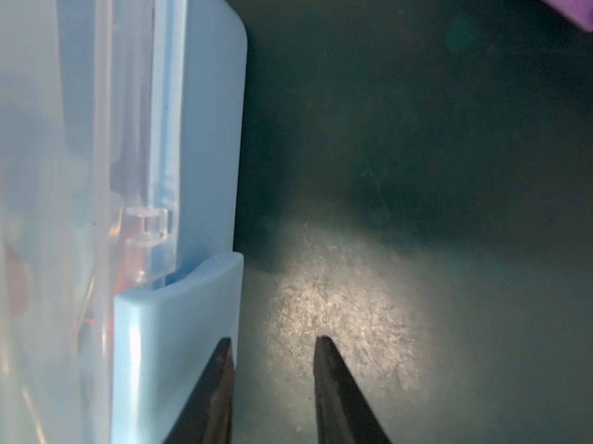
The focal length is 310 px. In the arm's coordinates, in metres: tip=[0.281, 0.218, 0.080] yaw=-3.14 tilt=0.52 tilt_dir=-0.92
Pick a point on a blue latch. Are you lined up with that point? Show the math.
Blue latch: pixel (171, 342)
Spot straight below the gripper: (307, 281)
Offset right in the image: about -0.022 m
Offset up in the image: about 0.010 m (measured in the arm's xy plane; from this camera angle, the point appears below the landing spot)
Image right, in the arm's axes = (cos(yaw), sin(yaw)) = (cos(-3.14), sin(-3.14)) = (-1.000, -0.002)
Image up, in the arm's axes = (-sin(yaw), cos(yaw)) = (0.002, -1.000)
Move = offset right * image right + offset up * image up = -0.022 * (-1.000, -0.002) + 0.010 * (0.002, -1.000) = (0.022, -0.010) m
Target = tip + move = (0.281, 0.218) + (0.022, -0.010) = (0.303, 0.208) m
Length of the move = sqrt(0.022^2 + (-0.010)^2) = 0.024 m
Lined up (within 0.02 m)? 0.024 >= 0.02, so no
